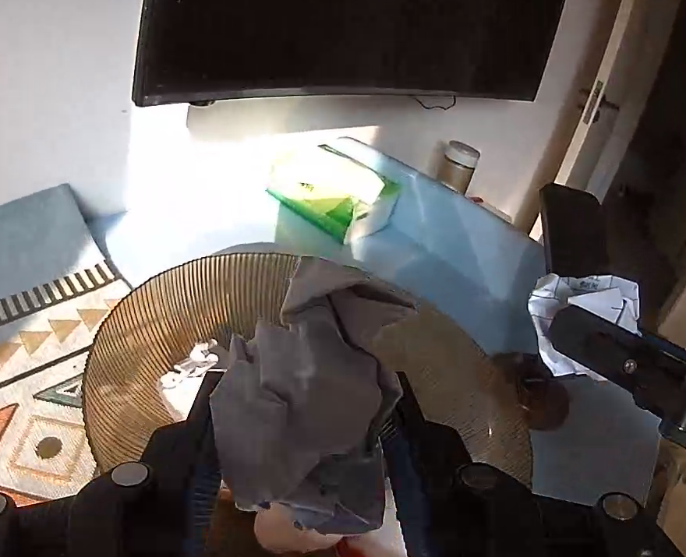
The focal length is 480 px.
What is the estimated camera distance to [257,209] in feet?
1.82

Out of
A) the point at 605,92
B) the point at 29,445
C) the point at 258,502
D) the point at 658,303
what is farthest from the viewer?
the point at 658,303

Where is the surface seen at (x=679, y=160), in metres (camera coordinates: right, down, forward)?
(2.404, -0.798, 2.705)

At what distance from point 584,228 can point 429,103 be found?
526 mm

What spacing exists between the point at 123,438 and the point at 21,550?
0.18 meters

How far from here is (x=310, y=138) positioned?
65.0 centimetres

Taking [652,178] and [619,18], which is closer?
[619,18]

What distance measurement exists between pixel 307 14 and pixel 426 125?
54.8 centimetres

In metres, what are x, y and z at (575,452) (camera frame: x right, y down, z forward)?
(0.211, 0.156, 0.374)

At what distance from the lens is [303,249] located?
20.21 inches

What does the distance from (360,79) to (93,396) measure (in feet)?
1.37

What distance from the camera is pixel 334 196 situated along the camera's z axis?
528mm

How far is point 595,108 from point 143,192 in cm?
154.5

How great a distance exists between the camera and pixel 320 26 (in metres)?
0.40

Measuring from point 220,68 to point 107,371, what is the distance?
246mm

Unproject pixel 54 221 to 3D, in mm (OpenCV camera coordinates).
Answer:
(-266, -51, 384)

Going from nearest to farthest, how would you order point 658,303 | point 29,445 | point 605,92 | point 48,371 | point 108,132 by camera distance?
point 29,445 < point 48,371 < point 108,132 < point 605,92 < point 658,303

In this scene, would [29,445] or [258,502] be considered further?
[29,445]

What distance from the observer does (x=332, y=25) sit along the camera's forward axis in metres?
0.41

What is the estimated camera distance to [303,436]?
104mm

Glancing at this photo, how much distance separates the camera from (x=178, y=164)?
0.50 m

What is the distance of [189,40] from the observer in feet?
1.02

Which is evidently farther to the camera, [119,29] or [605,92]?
[605,92]
